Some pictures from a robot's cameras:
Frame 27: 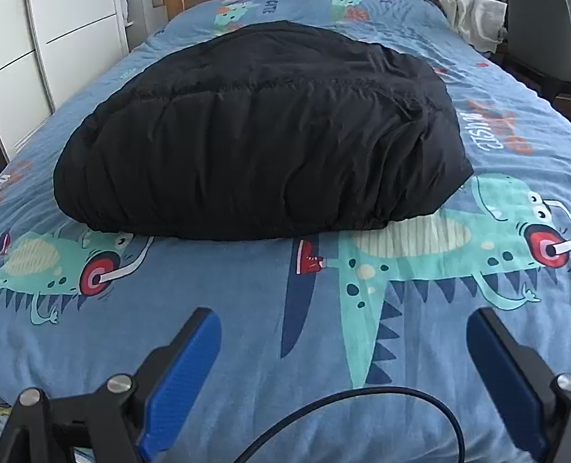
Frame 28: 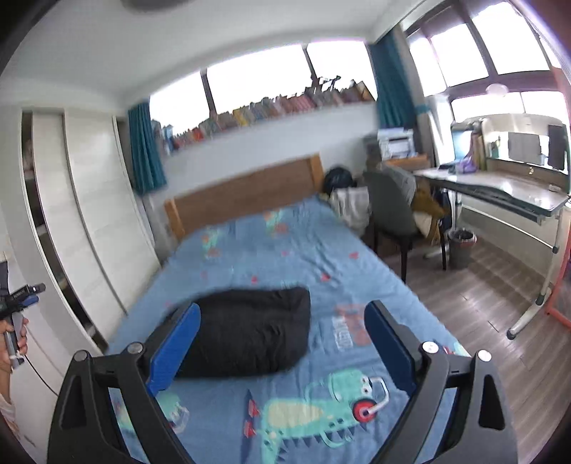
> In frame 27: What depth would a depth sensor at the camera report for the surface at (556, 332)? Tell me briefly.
Maybe 26.9 cm.
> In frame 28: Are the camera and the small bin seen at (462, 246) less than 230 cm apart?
yes
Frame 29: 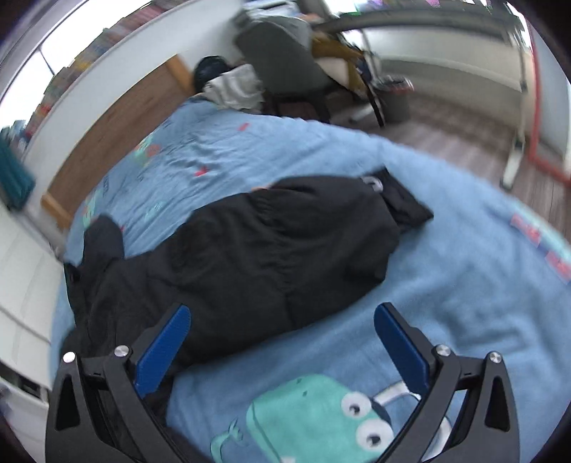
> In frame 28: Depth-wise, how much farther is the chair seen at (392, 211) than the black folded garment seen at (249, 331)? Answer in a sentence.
I'd say 71.5 cm.
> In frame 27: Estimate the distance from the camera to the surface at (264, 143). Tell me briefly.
About 35.3 cm.
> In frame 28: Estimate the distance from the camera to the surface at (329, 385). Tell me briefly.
48.3 cm or so.
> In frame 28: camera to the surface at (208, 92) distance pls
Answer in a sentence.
It's about 185.1 cm away.
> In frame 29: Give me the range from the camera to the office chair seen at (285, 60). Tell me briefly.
75.0 cm.
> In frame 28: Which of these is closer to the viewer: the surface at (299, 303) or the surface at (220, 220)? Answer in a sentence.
The surface at (299, 303) is nearer the lens.
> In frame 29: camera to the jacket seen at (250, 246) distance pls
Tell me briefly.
18.3 cm or so.
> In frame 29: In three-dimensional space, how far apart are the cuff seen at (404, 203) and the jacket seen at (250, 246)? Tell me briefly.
~15.4 cm
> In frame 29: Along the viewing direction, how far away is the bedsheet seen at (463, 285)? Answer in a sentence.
It's about 12.7 cm away.
